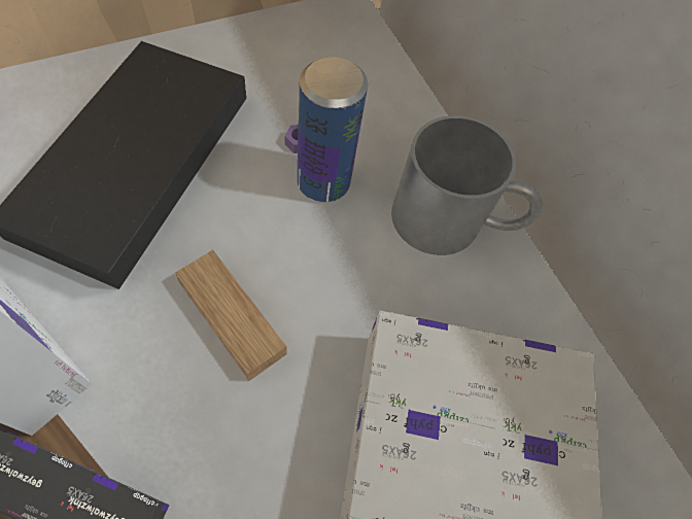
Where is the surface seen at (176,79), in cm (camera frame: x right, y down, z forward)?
(-17.2, -18.3, 52.5)

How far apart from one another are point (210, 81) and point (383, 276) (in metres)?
0.27

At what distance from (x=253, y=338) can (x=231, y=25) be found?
40.0 cm

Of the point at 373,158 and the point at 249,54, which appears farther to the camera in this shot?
the point at 249,54

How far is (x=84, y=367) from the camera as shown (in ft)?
1.36

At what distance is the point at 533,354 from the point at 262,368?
20.4 centimetres

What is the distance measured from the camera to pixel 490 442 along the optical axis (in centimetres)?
35.8

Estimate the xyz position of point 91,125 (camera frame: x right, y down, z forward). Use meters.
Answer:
(-0.244, -0.129, 0.488)

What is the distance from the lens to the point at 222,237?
48.2 cm

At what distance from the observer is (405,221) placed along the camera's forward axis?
1.574ft

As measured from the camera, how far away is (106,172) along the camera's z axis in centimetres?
46.4

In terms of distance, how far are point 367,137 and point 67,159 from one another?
0.29 meters

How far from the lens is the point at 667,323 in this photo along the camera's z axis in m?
0.45

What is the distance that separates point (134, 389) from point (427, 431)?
9.03 inches

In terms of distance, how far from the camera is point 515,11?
19.65 inches

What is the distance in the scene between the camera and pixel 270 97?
569mm

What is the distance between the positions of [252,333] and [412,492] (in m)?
0.17

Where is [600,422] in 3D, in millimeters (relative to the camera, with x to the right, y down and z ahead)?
(202, 130, 437)

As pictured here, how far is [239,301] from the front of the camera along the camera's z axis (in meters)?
0.43
